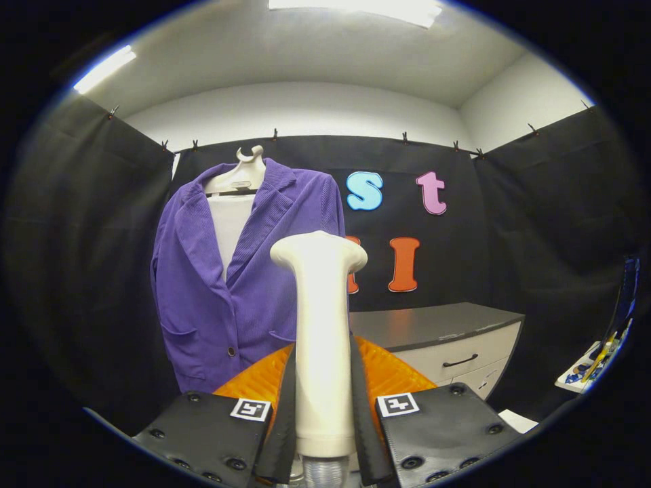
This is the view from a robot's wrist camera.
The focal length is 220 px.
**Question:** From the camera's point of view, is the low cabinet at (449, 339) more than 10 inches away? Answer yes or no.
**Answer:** Yes.

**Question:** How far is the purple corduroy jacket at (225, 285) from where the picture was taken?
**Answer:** ~15.2 inches.

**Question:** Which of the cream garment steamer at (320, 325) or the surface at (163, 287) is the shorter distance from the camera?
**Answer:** The cream garment steamer at (320, 325).

